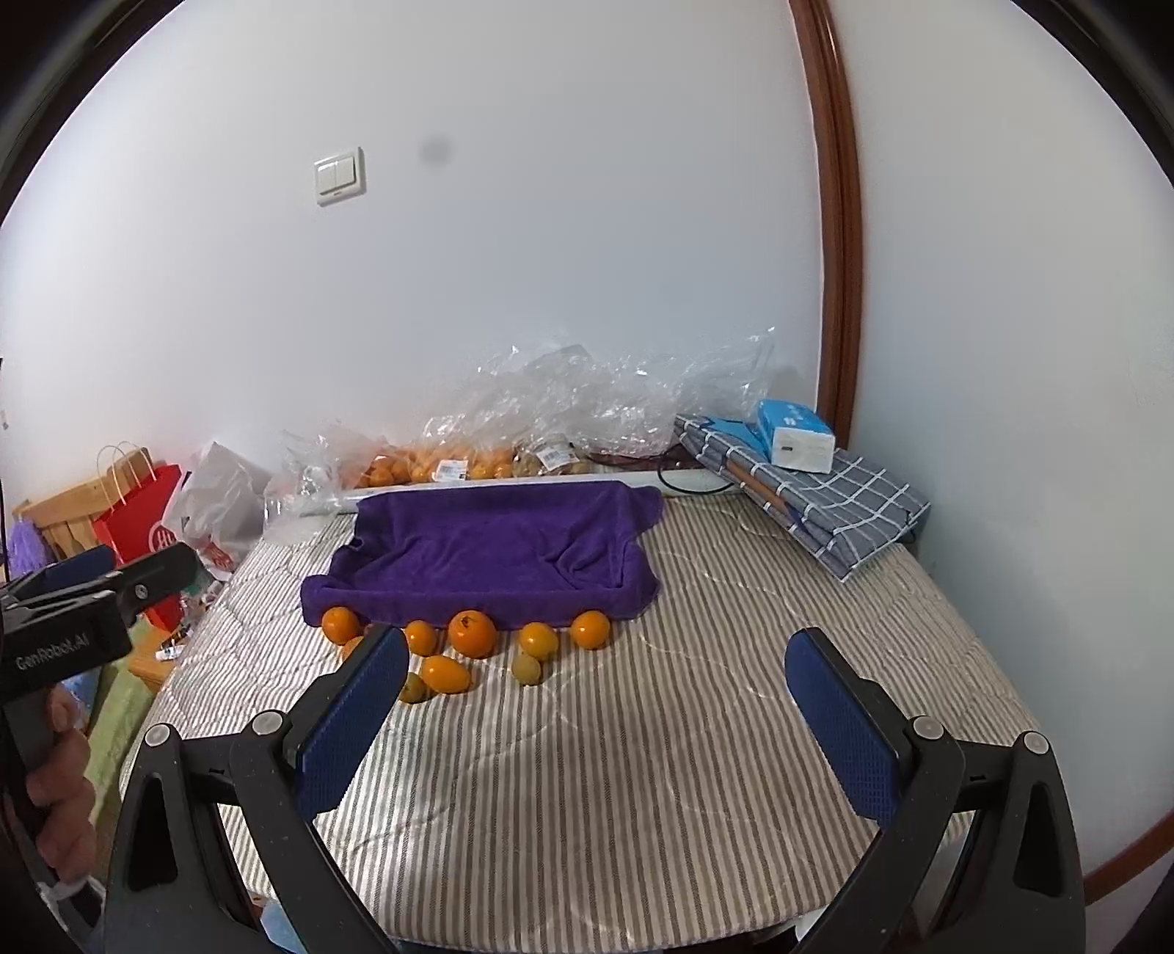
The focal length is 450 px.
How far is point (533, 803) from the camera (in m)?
0.26
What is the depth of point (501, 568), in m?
0.48
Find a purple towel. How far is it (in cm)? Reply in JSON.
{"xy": [552, 551], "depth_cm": 49.5}
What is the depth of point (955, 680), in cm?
29.0
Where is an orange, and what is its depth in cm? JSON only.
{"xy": [470, 630], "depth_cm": 36.7}
